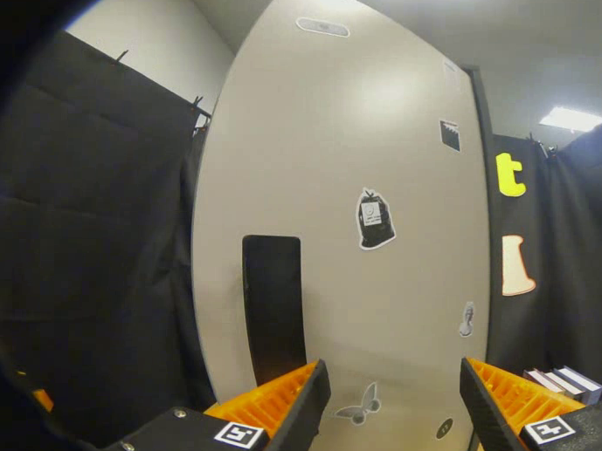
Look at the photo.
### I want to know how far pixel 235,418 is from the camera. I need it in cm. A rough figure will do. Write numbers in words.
Eight centimetres.

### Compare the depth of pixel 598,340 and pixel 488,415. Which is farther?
Pixel 598,340.

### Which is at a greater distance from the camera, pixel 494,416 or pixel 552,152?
Pixel 552,152.

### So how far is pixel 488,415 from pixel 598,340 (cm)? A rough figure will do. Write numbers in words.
Ninety-two centimetres.

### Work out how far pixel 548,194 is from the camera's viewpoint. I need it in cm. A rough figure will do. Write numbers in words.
Seventy-six centimetres.

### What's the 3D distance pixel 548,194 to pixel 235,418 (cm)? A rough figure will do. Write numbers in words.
One hundred twenty centimetres.

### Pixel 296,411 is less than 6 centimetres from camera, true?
No.

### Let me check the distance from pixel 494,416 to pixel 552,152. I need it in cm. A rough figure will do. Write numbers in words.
One hundred thirty centimetres.

